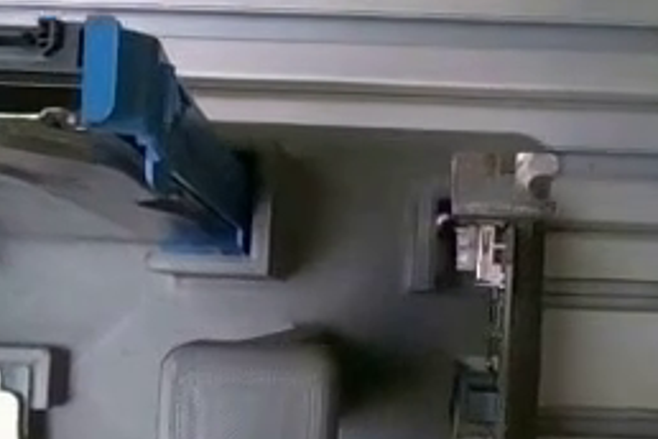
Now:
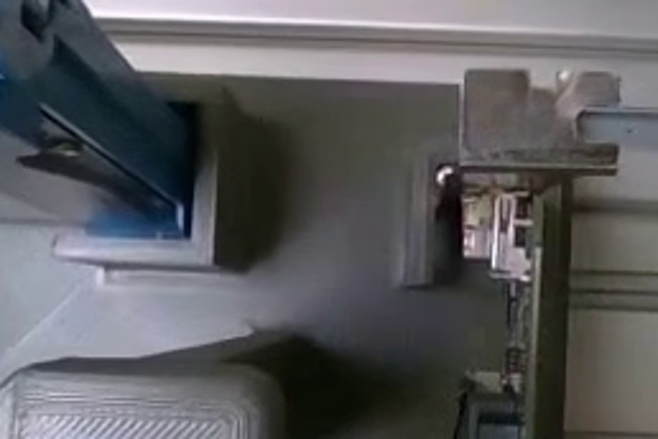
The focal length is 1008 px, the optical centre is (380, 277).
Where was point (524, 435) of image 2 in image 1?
[500, 401]
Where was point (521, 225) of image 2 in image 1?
[498, 248]
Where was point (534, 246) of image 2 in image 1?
[507, 263]
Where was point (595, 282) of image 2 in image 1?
[564, 286]
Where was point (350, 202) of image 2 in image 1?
[368, 224]
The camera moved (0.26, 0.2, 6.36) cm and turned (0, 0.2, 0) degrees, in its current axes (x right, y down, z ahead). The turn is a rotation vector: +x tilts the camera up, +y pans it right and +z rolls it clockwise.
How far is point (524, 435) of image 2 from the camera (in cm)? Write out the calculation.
Match in image 1: (500, 401)
Lens distortion: small
With the camera's turn undone = (500, 401) rotated by (0, -0.2, 0) degrees = (496, 401)
Shift in y = 401 - 435 = -34 px
Pixels from centre = 401 - 277 = 124 px
Depth = (focal length * move down - pixels from centre * move ahead) / shift = (1008 * 0.2 - 124 * 6.36) / (-34) = (201.6 - 788.64) / (-34) = -587.04 / (-34) = 17.3 cm
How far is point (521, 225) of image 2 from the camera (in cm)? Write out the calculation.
Match in image 1: (498, 248)
Lens distortion: small
With the camera's turn undone = (498, 248) rotated by (0, -0.2, 0) degrees = (494, 248)
Shift in x = 494 - 521 = -27 px
Pixels from centre = 494 - 380 = 114 px
Depth = (focal length * move right - pixels from centre * move ahead) / shift = (1008 * 0.26 - 114 * 6.36) / (-27) = (262.08 - 725.04) / (-27) = -462.96 / (-27) = 17.1 cm
